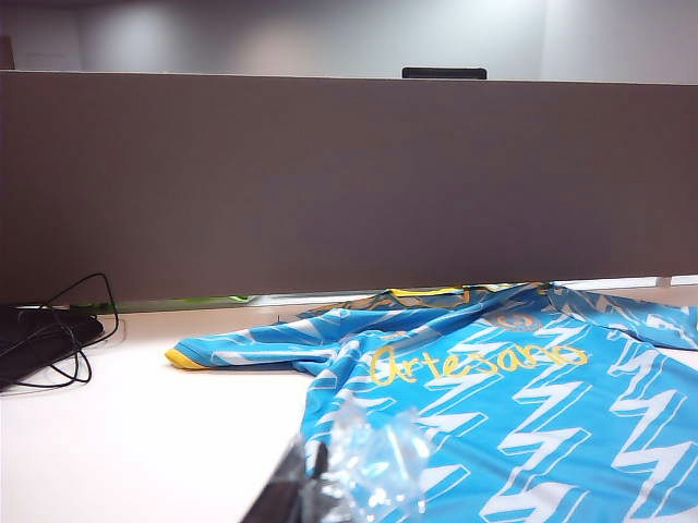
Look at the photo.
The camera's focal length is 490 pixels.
1. Given 100 centimetres, is the yellow lettering at [474, 361] nearer the camera than that? Reply YES or NO.
YES
2. Given 240 centimetres, is the spot at pixel [183, 43] nearer the camera than that? Reply YES or NO.
NO
3. Given 100 centimetres, is the spot at pixel [263, 180] nearer the camera than that? Reply YES or NO.
YES
4. Given 42 centimetres, is the spot at pixel [610, 312] nearer the camera than that? Reply YES or NO.
NO
5. Given 40 centimetres, is the spot at pixel [124, 339] nearer the camera than that? Reply YES or NO.
NO
